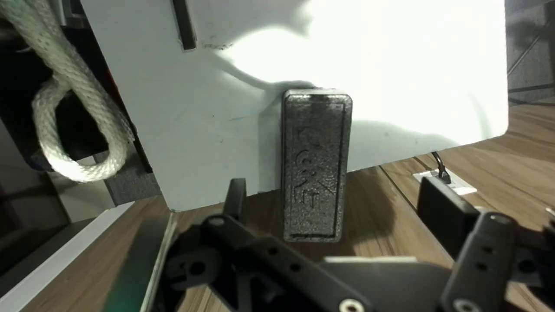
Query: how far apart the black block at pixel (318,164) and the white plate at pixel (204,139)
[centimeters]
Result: 10.3 centimeters
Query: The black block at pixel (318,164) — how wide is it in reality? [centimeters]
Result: 4.9 centimeters
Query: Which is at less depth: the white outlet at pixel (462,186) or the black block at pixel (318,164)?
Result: the black block
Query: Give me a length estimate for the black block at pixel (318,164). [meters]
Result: 0.124 meters
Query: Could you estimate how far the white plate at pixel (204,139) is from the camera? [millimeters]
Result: 277 millimeters
